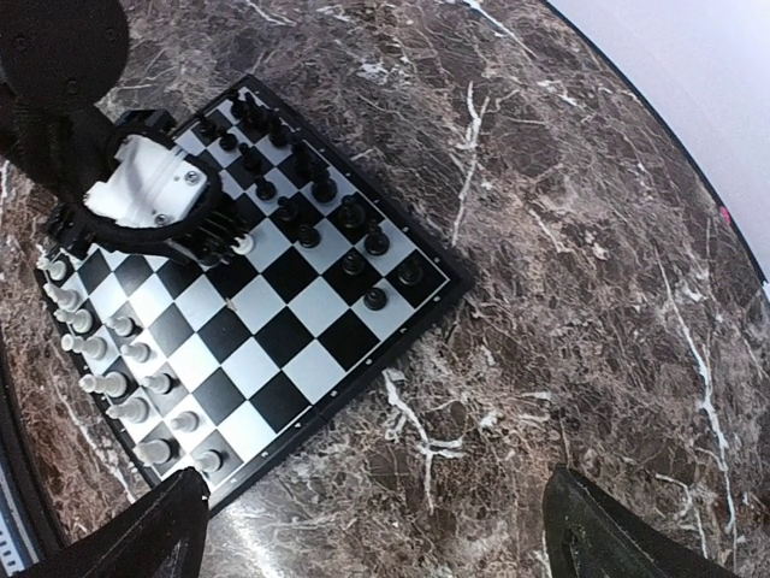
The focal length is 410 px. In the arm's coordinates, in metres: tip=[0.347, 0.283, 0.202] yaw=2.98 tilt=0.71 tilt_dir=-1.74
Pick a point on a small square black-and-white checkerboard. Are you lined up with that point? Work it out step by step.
Small square black-and-white checkerboard: at (268, 340)
Going straight down, the gripper lands at: (376, 435)
Gap right in the picture: about -0.074 m
Gap up in the picture: about 0.066 m
Picture right, in the arm's axes = (cos(yaw), sin(yaw)) = (cos(2.98), sin(2.98)) = (-0.987, 0.161)
Picture up, in the arm's axes = (-sin(yaw), cos(yaw)) = (-0.161, -0.987)
Move = gap right * picture right + gap up * picture up = -0.074 * (-0.987, 0.161) + 0.066 * (-0.161, -0.987) = (0.062, -0.077) m
Goal = tip + move = (0.347, 0.283) + (0.062, -0.077) = (0.409, 0.206) m
Length of the move = sqrt(0.062^2 + (-0.077)^2) = 0.099 m
Lined up (within 0.02 m)? 0.099 >= 0.02, so no
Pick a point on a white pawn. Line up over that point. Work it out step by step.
White pawn: at (153, 452)
Going straight down, the gripper lands at: (376, 435)
Gap right in the picture: about -0.156 m
Gap up in the picture: about -0.018 m
Picture right, in the arm's axes = (cos(yaw), sin(yaw)) = (cos(2.98), sin(2.98)) = (-0.987, 0.161)
Picture up, in the arm's axes = (-sin(yaw), cos(yaw)) = (-0.161, -0.987)
Move = gap right * picture right + gap up * picture up = -0.156 * (-0.987, 0.161) + (-0.018) * (-0.161, -0.987) = (0.157, -0.007) m
Goal = tip + move = (0.347, 0.283) + (0.157, -0.007) = (0.504, 0.276) m
Length of the move = sqrt(0.157^2 + (-0.007)^2) = 0.157 m
Lined up before moving (within 0.02 m)? 0.157 >= 0.02, so no
